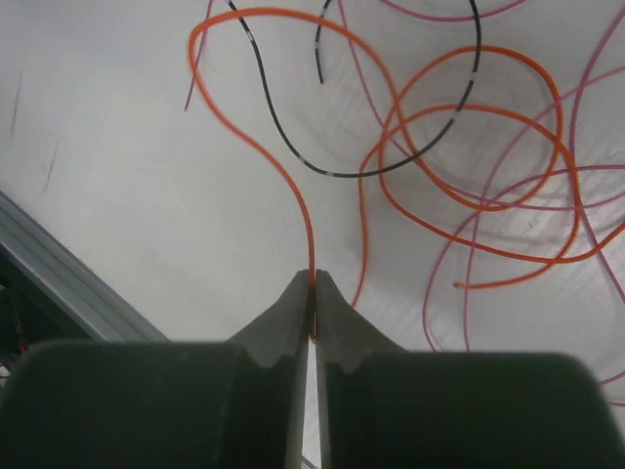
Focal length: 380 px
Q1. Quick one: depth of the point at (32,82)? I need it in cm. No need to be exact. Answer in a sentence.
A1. Looking through the camera, the point at (32,82) is about 23 centimeters away.

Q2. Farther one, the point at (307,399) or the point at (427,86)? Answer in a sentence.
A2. From the camera's viewpoint, the farther of the point at (307,399) and the point at (427,86) is the point at (307,399).

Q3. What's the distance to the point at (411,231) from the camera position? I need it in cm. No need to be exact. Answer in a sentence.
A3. The distance between the camera and the point at (411,231) comes out to 16 centimeters.

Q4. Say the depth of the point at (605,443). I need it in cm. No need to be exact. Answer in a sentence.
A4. The point at (605,443) has a depth from the camera of 3 centimeters.

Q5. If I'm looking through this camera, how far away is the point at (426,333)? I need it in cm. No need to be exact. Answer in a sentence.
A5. The distance between the camera and the point at (426,333) comes out to 17 centimeters.

